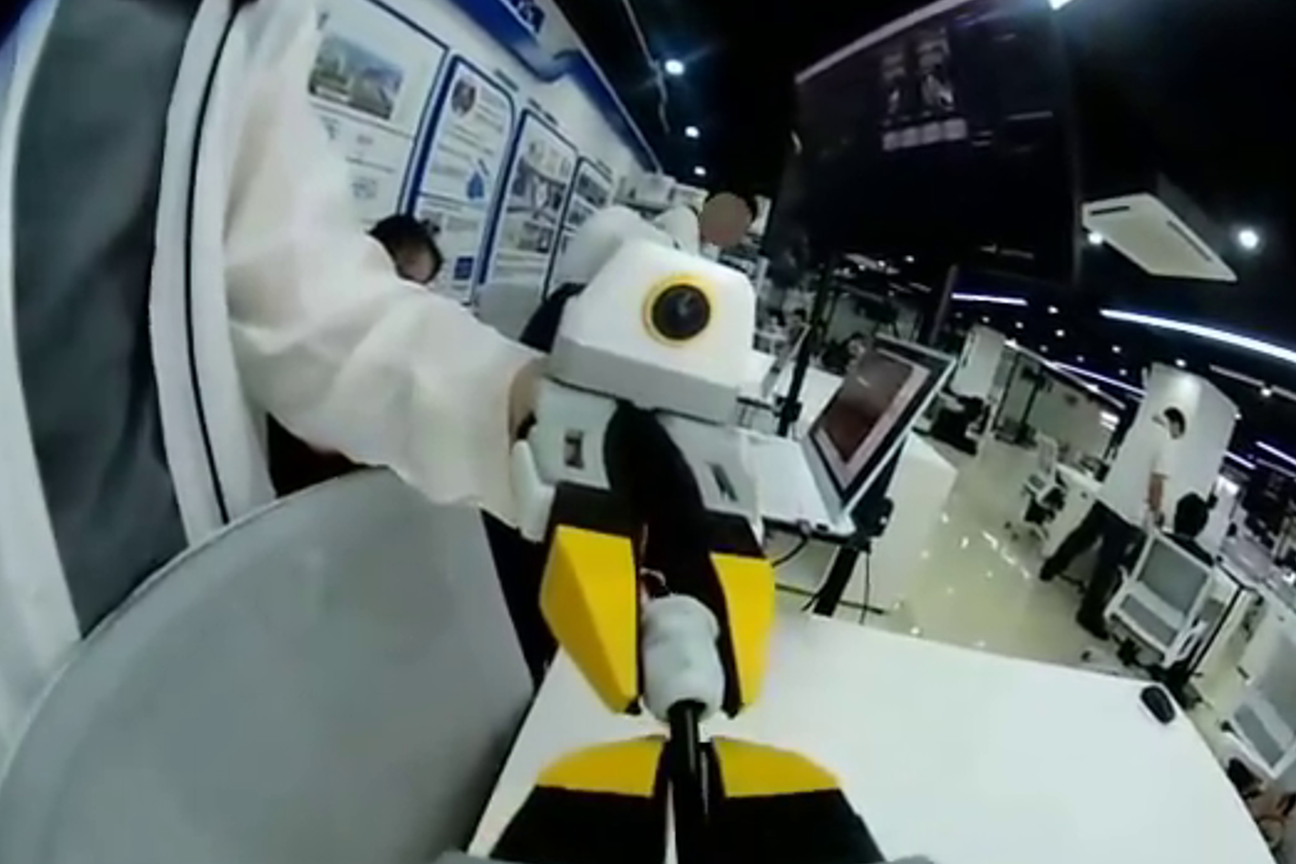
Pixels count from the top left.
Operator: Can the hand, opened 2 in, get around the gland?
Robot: Yes.
